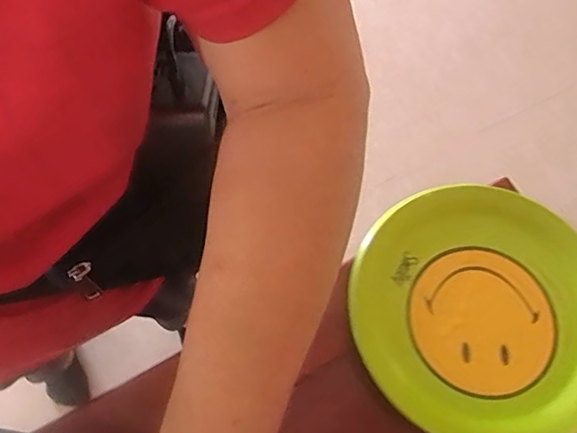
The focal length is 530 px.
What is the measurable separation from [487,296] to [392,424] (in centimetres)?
12.3

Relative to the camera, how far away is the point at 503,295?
433 millimetres

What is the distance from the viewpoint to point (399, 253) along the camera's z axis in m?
0.429

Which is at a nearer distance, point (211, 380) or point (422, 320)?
point (211, 380)

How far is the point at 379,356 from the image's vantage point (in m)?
0.404

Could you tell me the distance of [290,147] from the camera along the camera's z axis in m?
0.214

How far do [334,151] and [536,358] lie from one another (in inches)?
11.47

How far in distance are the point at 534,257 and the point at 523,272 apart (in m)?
0.015

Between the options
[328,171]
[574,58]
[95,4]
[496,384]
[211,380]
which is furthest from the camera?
[574,58]

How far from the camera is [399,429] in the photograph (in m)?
0.414

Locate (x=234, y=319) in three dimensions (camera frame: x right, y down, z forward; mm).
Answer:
(-21, 39, 199)

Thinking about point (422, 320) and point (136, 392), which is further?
point (136, 392)

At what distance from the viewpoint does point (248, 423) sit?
18.3 centimetres

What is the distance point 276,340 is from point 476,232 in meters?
0.292

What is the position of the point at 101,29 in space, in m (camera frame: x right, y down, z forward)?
(-0.064, -0.064, 0.175)

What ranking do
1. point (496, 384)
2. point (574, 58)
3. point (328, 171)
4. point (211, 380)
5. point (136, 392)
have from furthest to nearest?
point (574, 58) → point (136, 392) → point (496, 384) → point (328, 171) → point (211, 380)

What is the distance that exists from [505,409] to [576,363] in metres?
0.061

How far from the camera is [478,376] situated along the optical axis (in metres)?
0.408

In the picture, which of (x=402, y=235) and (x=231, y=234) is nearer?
(x=231, y=234)

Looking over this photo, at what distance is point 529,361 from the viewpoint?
1.368 feet

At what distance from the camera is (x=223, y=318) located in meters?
0.202

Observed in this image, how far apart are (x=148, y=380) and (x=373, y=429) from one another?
237 millimetres

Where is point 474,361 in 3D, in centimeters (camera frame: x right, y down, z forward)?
(13.6, 10.8, 41.2)
